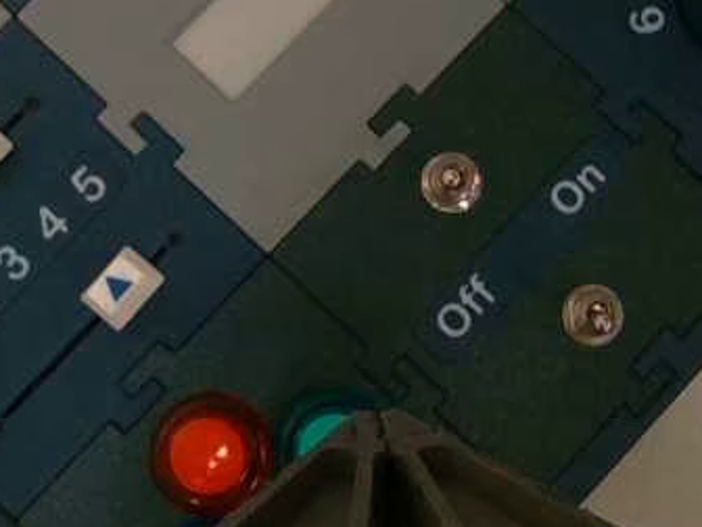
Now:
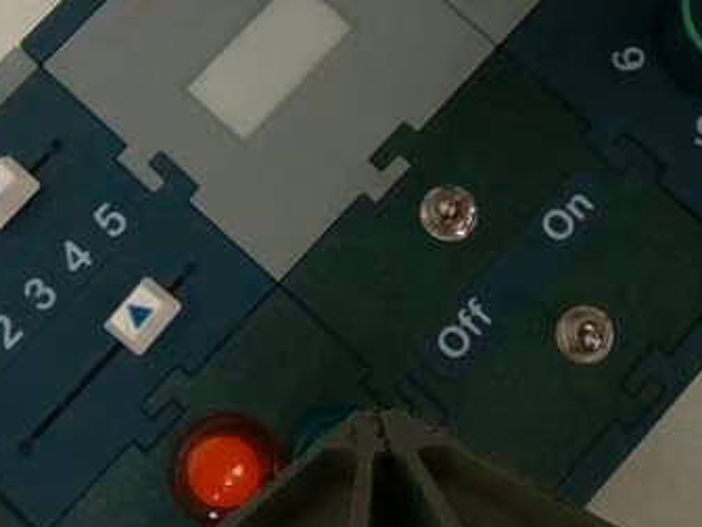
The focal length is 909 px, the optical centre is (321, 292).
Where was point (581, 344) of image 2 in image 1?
[590, 325]
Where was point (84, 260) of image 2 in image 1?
[60, 227]
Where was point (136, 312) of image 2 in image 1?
[115, 284]
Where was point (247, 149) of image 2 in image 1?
[236, 110]
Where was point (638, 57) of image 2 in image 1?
[657, 19]
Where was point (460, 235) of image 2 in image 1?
[463, 206]
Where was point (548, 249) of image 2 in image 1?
[556, 224]
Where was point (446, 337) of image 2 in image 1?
[445, 316]
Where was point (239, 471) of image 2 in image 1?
[223, 454]
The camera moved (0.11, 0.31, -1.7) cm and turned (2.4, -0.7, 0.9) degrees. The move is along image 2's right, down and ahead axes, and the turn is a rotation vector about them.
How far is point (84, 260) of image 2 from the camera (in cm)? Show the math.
Same point in image 1: (60, 227)
Lens distortion: small
With the camera's turn undone = (60, 227) rotated by (-2.4, 0.7, -0.9) degrees = (72, 269)
Parallax in x = 72 − 84 = -12 px
Pixels from centre = 72 − 321 = -249 px
Depth = (focal length × move right − pixels from centre × move ahead) ÷ parallax = (909 × 0.11 − (-249) × (-1.7)) ÷ (-12) = (99.99 − 423.3) ÷ (-12) = -323.31 ÷ (-12) = 26.9 cm
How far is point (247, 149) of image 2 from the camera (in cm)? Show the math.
Same point in image 1: (236, 110)
Lens distortion: small
With the camera's turn undone = (236, 110) rotated by (-2.4, 0.7, -0.9) degrees = (245, 151)
Parallax in x = 245 − 247 = -2 px, too small to triangulate
Estimated depth ≈ 27.2 cm
